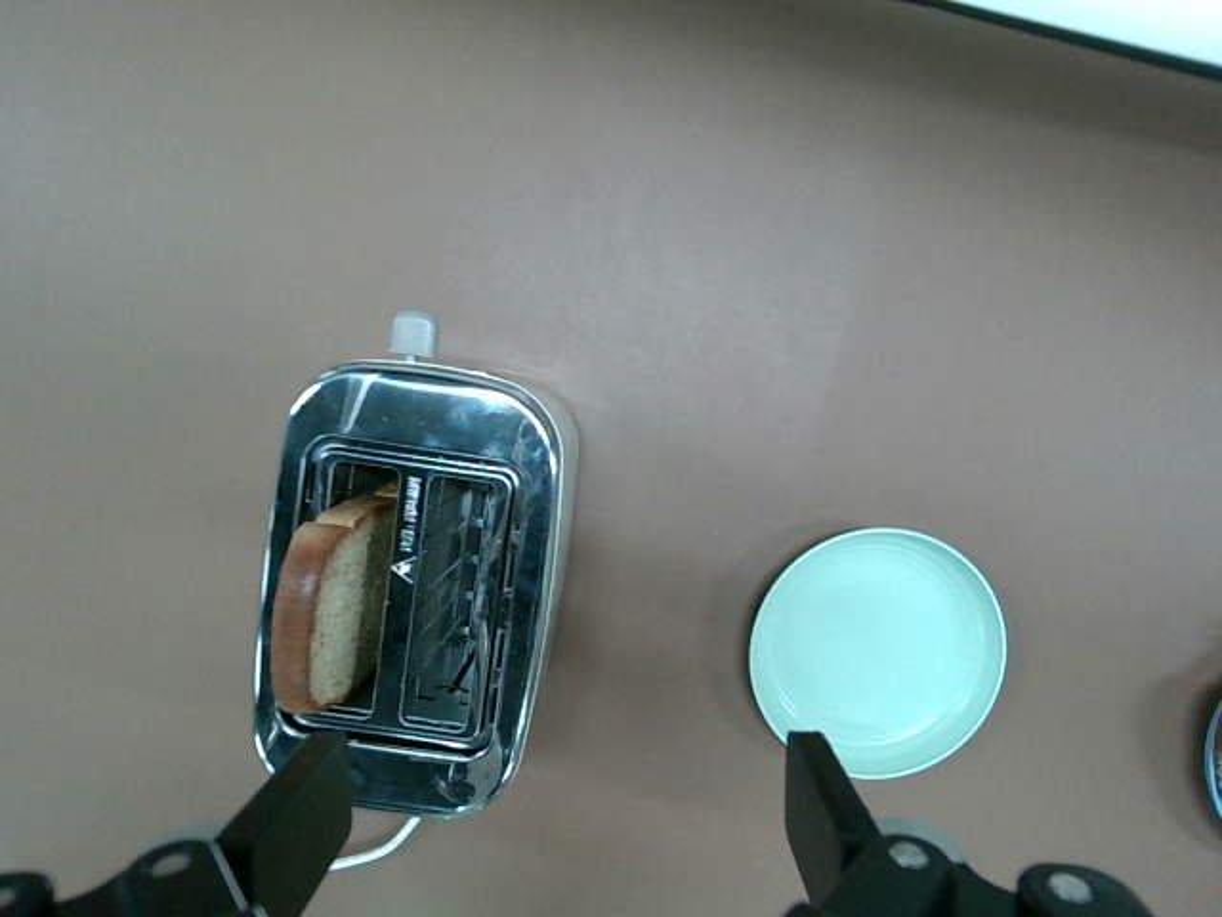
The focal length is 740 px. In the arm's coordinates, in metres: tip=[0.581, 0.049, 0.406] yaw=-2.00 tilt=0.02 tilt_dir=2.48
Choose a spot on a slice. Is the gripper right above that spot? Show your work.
Slice: pixel (329, 602)
Spot straight below the gripper: (607, 487)
Gap right in the picture ≈ -0.133 m
Gap up in the picture ≈ -0.025 m
Picture right, in the arm's axes = (cos(yaw), sin(yaw)) = (cos(-2.00), sin(-2.00)) = (-0.416, -0.909)
Picture up, in the arm's axes = (-sin(yaw), cos(yaw)) = (0.909, -0.416)
Move = gap right × picture right + gap up × picture up = -0.133 × (-0.416, -0.909) + (-0.025) × (0.909, -0.416) = (0.033, 0.131) m
New position = tip + move = (0.581, 0.049) + (0.033, 0.131) = (0.614, 0.180) m
Length of the move = √(0.033² + 0.131²) = 0.135 m
Lined up (within 0.02 m)? 0.135 ≥ 0.02, so no
